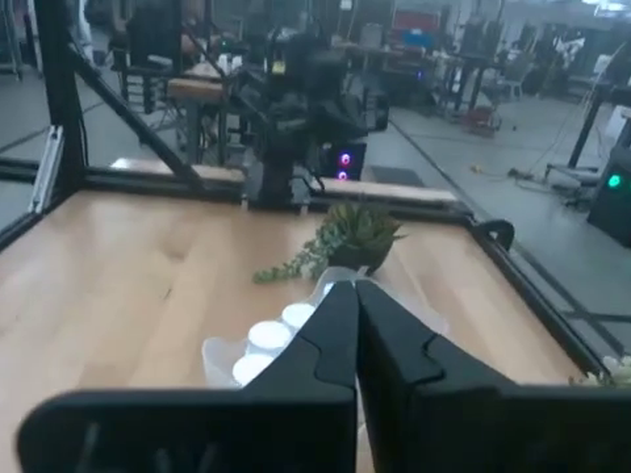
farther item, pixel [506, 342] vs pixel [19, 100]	pixel [19, 100]
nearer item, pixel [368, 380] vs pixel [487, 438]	pixel [487, 438]
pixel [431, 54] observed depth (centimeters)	469
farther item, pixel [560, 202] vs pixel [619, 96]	pixel [560, 202]
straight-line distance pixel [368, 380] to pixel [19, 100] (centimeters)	497
